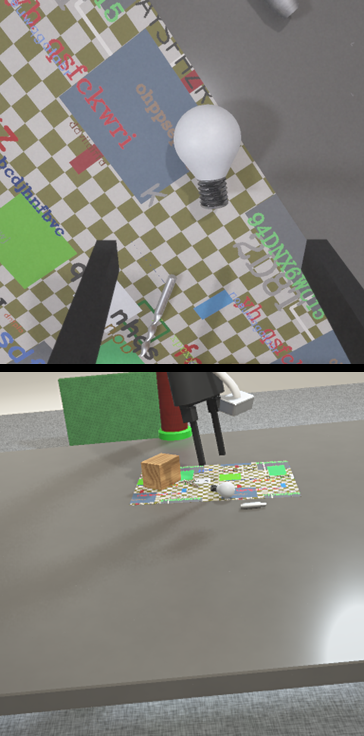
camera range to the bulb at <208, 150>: 13.0 centimeters
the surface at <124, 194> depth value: 16.6 centimeters
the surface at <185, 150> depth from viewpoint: 13.4 centimeters
